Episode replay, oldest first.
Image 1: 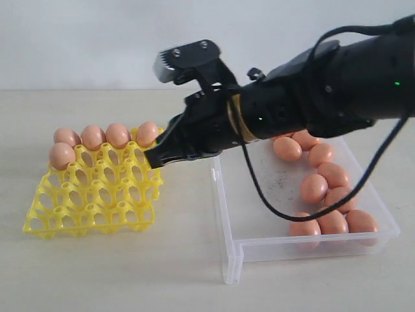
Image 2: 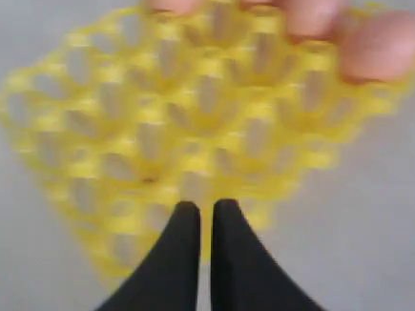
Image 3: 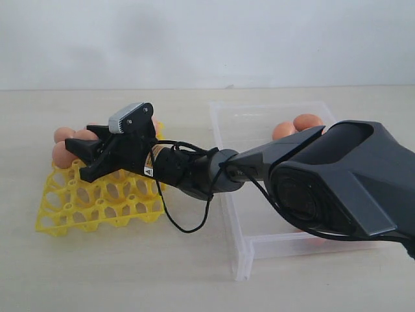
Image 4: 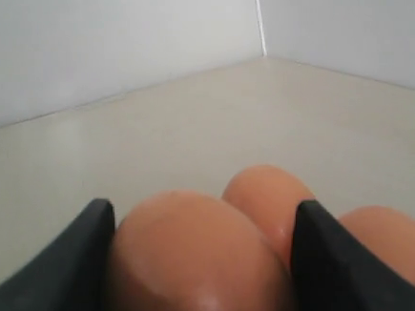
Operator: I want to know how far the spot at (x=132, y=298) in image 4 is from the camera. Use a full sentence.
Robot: Along the camera's viewing axis, the spot at (x=132, y=298) in image 4 is 9.6 cm out.
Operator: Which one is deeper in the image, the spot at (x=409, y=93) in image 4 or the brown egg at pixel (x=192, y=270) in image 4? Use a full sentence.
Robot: Between the brown egg at pixel (x=192, y=270) in image 4 and the spot at (x=409, y=93) in image 4, the object deeper in the scene is the spot at (x=409, y=93) in image 4.
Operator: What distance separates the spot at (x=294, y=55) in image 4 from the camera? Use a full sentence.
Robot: The range from the camera to the spot at (x=294, y=55) in image 4 is 63.0 cm.
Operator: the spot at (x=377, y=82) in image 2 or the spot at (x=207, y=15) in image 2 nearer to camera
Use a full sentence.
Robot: Looking at the spot at (x=377, y=82) in image 2 and the spot at (x=207, y=15) in image 2, what sits nearer the lens is the spot at (x=377, y=82) in image 2.
